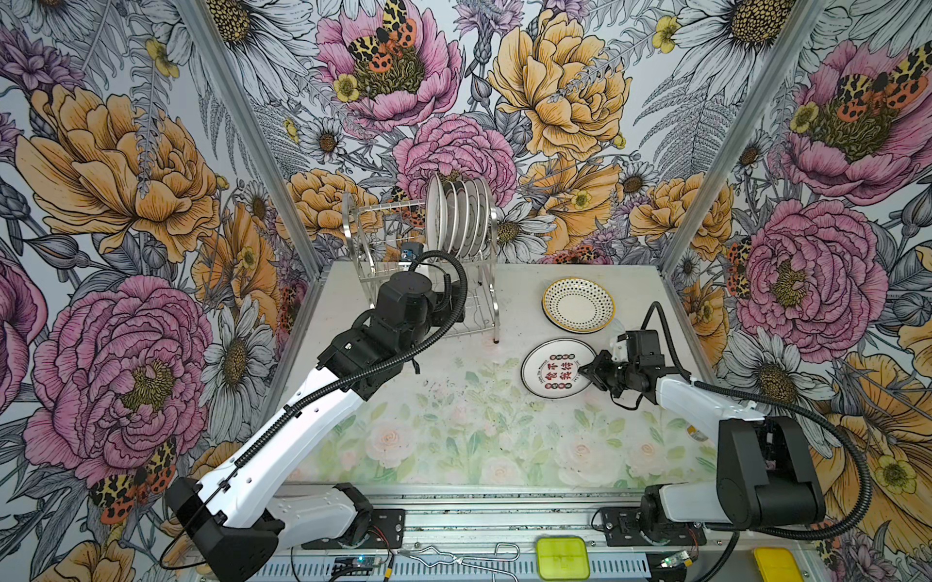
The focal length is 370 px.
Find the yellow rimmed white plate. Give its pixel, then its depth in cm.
(573, 305), 111.2 cm
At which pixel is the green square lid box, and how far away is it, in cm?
(559, 558), 70.5 cm
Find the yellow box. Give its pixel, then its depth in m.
(775, 563), 0.707 m
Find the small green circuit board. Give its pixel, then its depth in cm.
(343, 561), 72.7 cm
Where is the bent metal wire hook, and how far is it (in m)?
(429, 555), 0.727 m
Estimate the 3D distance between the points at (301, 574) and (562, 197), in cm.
107.9
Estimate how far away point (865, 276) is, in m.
0.642
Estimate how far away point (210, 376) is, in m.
0.789
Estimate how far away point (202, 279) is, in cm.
76.1
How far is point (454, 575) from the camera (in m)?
0.713
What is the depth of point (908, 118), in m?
0.573
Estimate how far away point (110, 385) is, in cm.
57.1
